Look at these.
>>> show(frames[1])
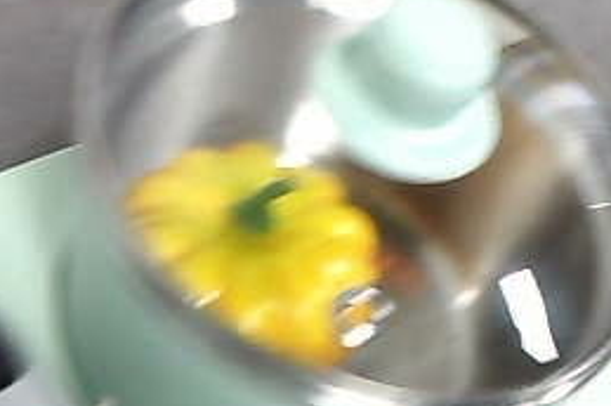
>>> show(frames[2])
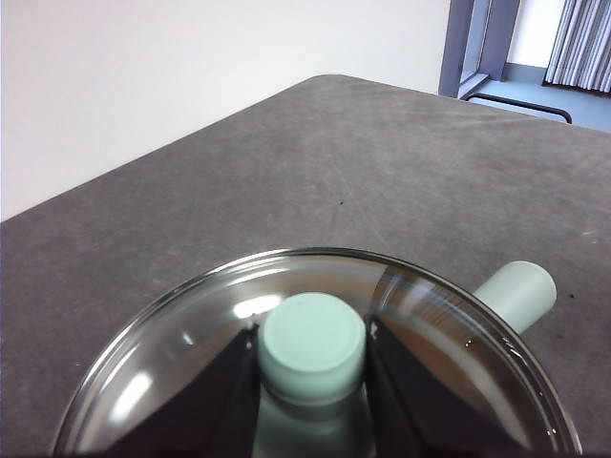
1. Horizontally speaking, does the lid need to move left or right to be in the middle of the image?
left
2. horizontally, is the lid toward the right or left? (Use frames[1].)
right
